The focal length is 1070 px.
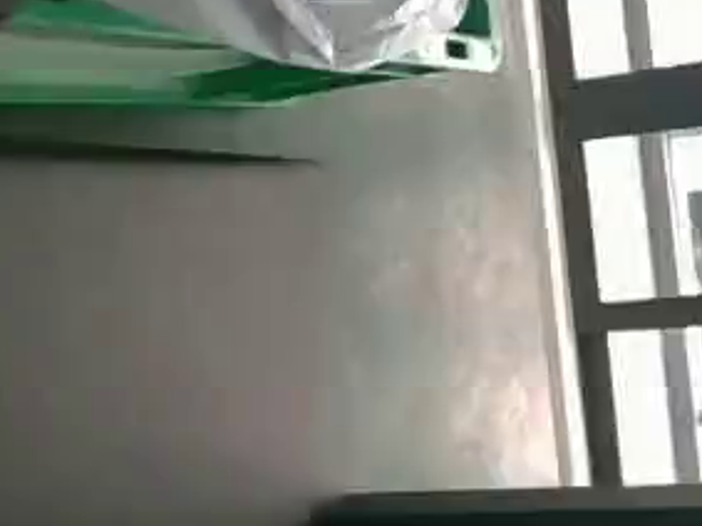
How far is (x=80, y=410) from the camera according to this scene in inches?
14.79

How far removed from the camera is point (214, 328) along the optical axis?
17.45 inches

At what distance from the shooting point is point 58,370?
1.213 ft

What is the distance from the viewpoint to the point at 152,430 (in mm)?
404

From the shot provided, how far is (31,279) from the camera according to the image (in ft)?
1.203

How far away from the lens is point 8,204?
1.194ft
